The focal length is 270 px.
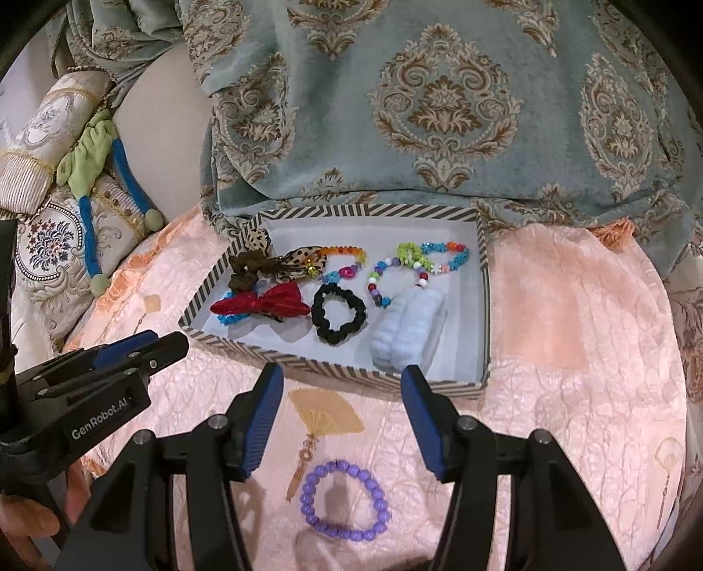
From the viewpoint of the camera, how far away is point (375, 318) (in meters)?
0.268

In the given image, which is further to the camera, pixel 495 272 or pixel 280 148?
pixel 280 148

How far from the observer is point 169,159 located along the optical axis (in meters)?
0.542

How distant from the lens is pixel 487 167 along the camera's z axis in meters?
0.294

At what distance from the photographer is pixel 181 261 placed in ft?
1.462

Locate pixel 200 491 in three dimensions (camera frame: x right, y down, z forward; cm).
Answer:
(-3.4, 4.7, 4.7)

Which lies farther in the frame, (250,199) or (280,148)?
(250,199)

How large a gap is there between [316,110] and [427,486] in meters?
0.470

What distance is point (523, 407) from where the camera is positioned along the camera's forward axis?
171mm

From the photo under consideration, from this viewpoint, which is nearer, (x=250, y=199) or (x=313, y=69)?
(x=313, y=69)

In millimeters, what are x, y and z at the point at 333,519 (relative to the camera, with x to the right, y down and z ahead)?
(-5, 162, 151)

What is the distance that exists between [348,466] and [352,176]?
1.192 ft

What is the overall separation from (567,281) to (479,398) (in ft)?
0.620

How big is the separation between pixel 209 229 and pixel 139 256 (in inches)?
8.29

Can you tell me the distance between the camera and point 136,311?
0.393 meters

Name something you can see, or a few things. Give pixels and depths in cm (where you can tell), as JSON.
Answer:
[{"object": "red bow clip", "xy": [264, 301], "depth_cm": 28.4}, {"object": "shallow striped box", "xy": [338, 368], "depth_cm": 20.7}, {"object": "black scrunchie", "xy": [339, 313], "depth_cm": 28.2}, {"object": "purple bead bracelet", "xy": [345, 501]}, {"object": "white fluffy scrunchie", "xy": [407, 330], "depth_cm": 21.0}]

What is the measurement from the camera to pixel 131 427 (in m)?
0.230

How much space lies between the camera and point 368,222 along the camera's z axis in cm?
35.7
